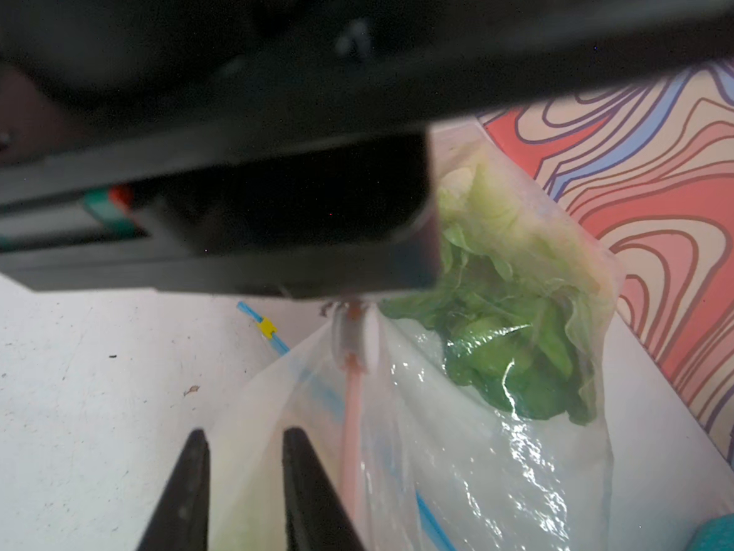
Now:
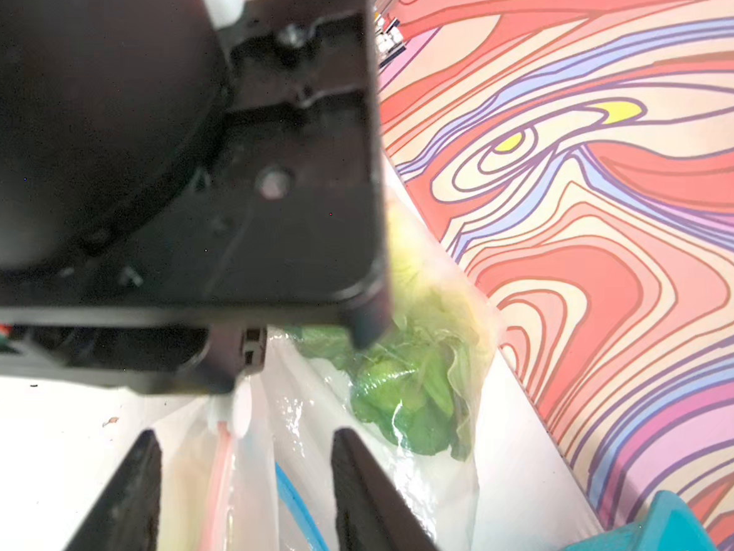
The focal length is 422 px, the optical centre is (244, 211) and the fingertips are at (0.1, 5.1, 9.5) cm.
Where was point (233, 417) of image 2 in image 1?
[364, 349]
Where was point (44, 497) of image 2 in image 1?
[132, 467]
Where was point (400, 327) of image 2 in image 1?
[504, 278]
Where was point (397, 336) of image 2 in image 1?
[498, 288]
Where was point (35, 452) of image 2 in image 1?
[119, 423]
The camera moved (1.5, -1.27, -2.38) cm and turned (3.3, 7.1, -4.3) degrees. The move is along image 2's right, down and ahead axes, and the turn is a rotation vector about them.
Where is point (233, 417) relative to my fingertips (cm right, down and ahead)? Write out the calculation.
Match in image 1: (364, 349)
Lens distortion: small
Corrected for the turn = (364, 349) rotated by (-3.3, -7.1, 4.3) degrees = (300, 379)
Disparity in x = 300 - 233 = 67 px
Pixels from centre = 300 - 244 = 56 px
Depth = (focal length * move right - pixels from centre * move ahead) / disparity = (422 * 1.5 - 56 * (-2.38)) / 67 = (633 - (-133.28)) / 67 = 766.28 / 67 = 11.4 cm
Right of the camera ≈ -0.3 cm
Down from the camera ≈ 5.2 cm
Offset = (right, down, depth) - fingertips = (-0.3, 5.2, 11.4) - (0.1, 5.1, 9.5) = (-0.4, 0.1, 1.9) cm
Between the fingers? no
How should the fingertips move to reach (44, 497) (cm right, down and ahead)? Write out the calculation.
Match in image 1: (132, 467)
Lens distortion: small
Corrected for the turn = (132, 467) rotated by (-3.3, -7.1, 4.3) degrees = (46, 502)
Disparity in y = 502 - 497 = 5 px, too small to triangulate
Depth by eye ≈ 24.6 cm
Right of the camera ≈ -11.7 cm
Down from the camera ≈ 15.6 cm
Offset = (right, down, depth) - fingertips = (-11.7, 15.6, 24.6) - (0.1, 5.1, 9.5) = (-11.8, 10.5, 15.1) cm
Between the fingers? no
